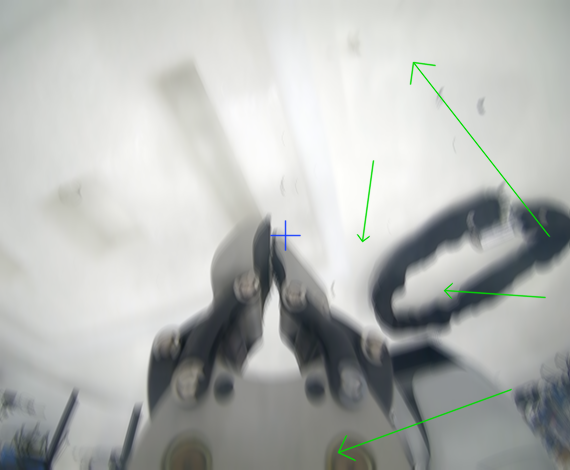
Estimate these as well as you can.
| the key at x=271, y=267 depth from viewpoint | 122 mm |
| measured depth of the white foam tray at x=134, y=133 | 129 mm |
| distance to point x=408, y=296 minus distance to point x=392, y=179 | 98 mm |
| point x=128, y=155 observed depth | 137 mm |
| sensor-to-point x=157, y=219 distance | 166 mm |
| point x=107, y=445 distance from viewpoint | 2884 mm |
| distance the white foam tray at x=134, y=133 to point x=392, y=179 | 186 mm |
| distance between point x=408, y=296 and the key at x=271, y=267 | 229 mm |
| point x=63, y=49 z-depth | 99 mm |
